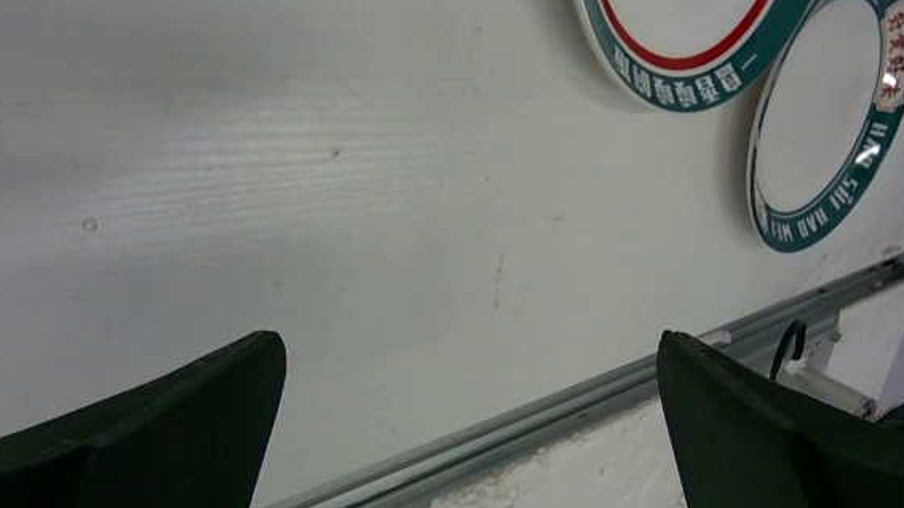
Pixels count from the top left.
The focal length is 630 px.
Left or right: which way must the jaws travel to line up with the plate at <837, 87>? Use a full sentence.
Relative to my fingers, the plate at <837, 87> is on my right.
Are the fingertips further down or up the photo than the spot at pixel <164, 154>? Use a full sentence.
The fingertips are further down in the photo.
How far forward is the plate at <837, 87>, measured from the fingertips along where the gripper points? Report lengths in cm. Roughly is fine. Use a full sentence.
To be level with the plate at <837, 87>, the gripper must still advance 30 cm.
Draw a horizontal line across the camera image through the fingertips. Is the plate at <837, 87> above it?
Yes.
